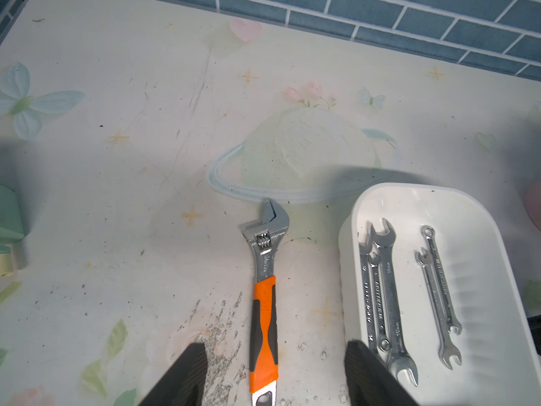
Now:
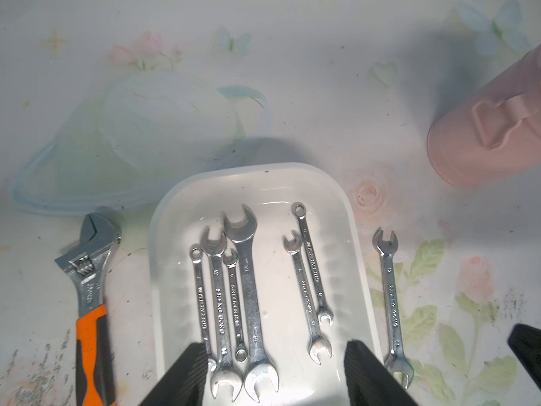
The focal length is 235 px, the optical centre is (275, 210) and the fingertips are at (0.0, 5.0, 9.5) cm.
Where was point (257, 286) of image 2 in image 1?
[396, 288]
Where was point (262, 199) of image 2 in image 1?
[402, 216]
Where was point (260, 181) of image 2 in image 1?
[418, 198]
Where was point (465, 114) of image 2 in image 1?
out of view
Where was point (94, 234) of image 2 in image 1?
[274, 217]
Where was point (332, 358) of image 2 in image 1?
[461, 366]
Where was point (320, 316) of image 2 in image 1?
[448, 325]
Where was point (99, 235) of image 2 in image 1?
[277, 219]
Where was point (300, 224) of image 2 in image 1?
[429, 244]
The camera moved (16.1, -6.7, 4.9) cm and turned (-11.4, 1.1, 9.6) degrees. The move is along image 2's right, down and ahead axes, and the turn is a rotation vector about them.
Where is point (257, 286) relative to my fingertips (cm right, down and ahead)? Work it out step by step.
Same point in image 1: (396, 288)
Lens distortion: small
Without the rotation = (396, 288) rotated by (11.4, -1.1, -9.6) degrees = (393, 219)
Parallax in x = 393 - 257 = 136 px
Pixels from centre = 393 - 275 = 118 px
Depth = (focal length · move right - pixels from centre · move ahead) / parallax = (235 · 16.1 - 118 · 4.9) / 136 = (3783.5 - 578.2) / 136 = 3205.3 / 136 = 23.6 cm
Right of the camera ≈ -1.8 cm
Down from the camera ≈ 7.1 cm
Offset = (right, down, depth) - fingertips = (-1.8, 7.1, 23.6) - (0.0, 5.0, 9.5) = (-1.8, 2.1, 14.1) cm
Between the fingers? no
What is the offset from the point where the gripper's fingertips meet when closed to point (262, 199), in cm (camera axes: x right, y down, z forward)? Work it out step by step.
Same point in image 1: (402, 216)
Lens distortion: small
Without the rotation = (402, 216) rotated by (11.4, -1.1, -9.6) degrees = (394, 148)
Parallax in x = 394 - 262 = 132 px
Pixels from centre = 394 - 275 = 119 px
Depth = (focal length · move right - pixels from centre · move ahead) / parallax = (235 · 16.1 - 119 · 4.9) / 132 = (3783.5 - 583.1) / 132 = 3200.4 / 132 = 24.2 cm
Right of the camera = (x - centre x) · depth / focal length = (262 - 275) · 24.2 / 235 = -1.3 cm
Down from the camera = (y - centre y) · depth / focal length = (199 - 210) · 24.2 / 235 = -1.1 cm
Offset = (right, down, depth) - fingertips = (-1.3, -1.1, 24.2) - (0.0, 5.0, 9.5) = (-1.3, -6.1, 14.7) cm
Between the fingers? no
